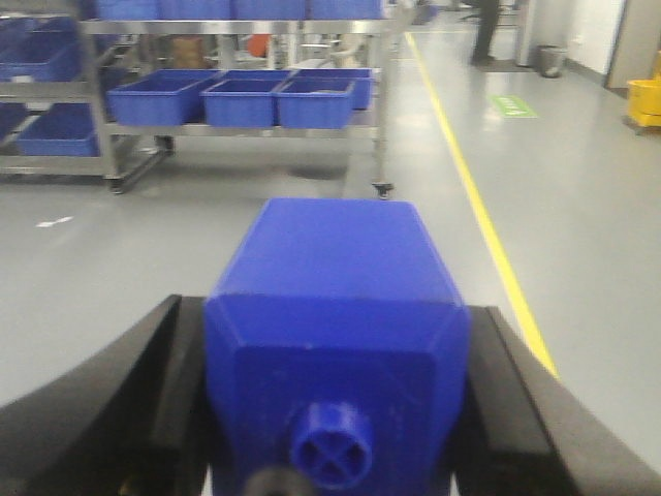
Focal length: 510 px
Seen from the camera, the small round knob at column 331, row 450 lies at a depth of 0.08 m.
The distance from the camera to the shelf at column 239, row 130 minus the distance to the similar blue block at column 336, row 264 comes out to 2.43 m.
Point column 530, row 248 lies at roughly 2.21 m from the camera.
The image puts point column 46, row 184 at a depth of 3.07 m.
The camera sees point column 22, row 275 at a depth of 2.15 m.
